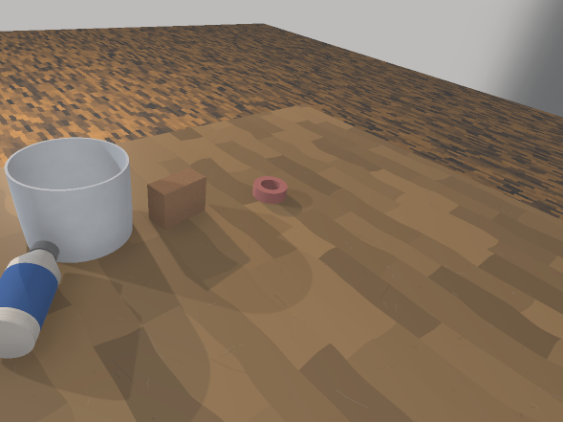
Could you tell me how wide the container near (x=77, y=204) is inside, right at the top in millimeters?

about 129 mm

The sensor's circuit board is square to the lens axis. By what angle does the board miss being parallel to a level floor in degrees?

about 57 deg

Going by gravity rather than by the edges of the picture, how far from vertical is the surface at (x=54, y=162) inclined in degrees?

about 0 deg

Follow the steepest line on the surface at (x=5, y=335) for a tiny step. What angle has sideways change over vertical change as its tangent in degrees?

about 0 deg

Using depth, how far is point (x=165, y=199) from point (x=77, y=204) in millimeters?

about 116 mm

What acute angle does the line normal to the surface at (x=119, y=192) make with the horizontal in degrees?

about 0 deg

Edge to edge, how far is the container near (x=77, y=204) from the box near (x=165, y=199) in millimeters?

about 22 mm

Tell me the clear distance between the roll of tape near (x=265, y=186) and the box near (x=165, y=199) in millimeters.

about 90 mm

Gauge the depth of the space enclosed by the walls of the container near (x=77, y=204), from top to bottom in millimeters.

about 100 mm

